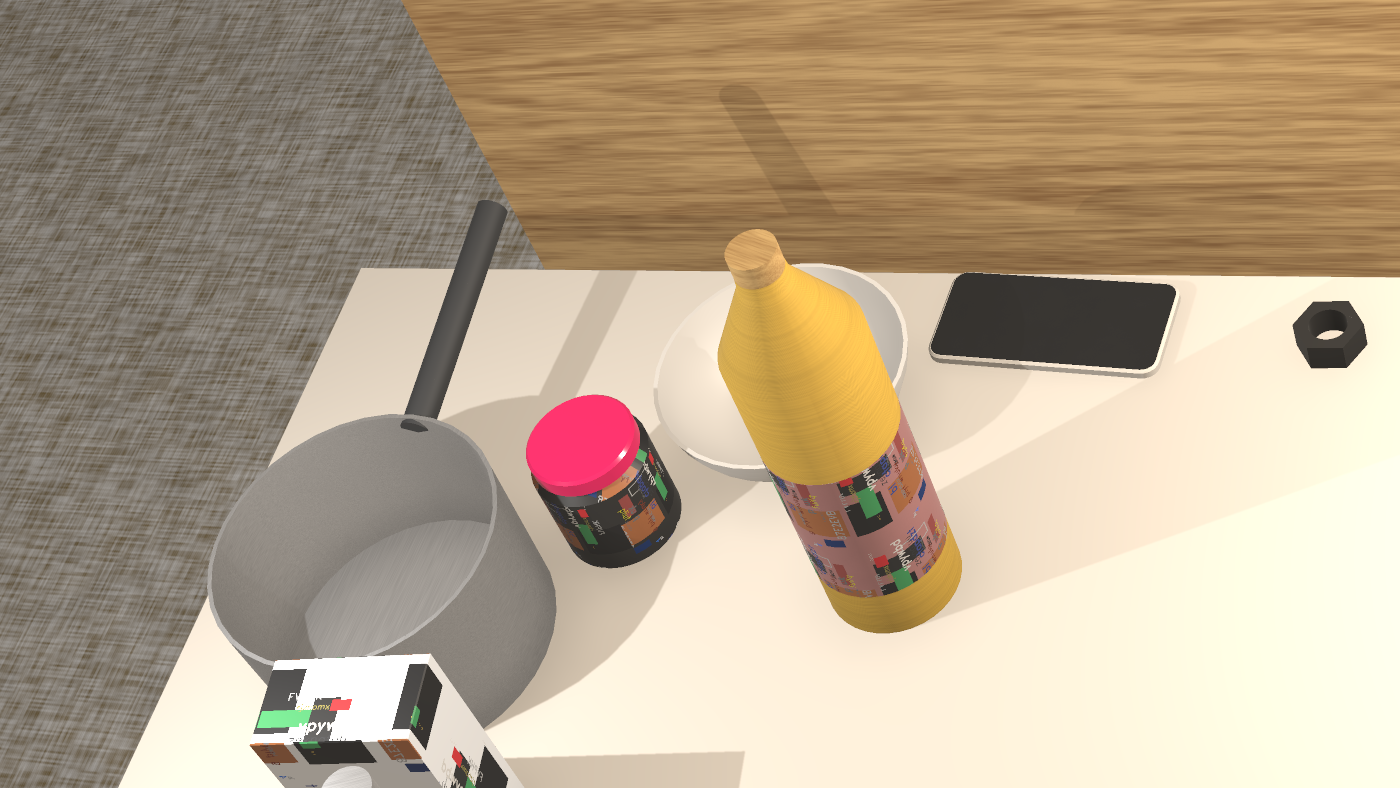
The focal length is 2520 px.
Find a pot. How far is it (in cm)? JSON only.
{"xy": [392, 537], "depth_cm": 174.8}
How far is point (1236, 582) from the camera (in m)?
1.514
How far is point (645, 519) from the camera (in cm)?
164.1
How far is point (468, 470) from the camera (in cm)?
167.5
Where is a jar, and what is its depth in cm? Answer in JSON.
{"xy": [603, 481], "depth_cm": 160.6}
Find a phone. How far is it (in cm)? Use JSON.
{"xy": [1056, 324], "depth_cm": 167.6}
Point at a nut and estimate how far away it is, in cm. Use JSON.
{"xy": [1328, 321], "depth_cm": 160.6}
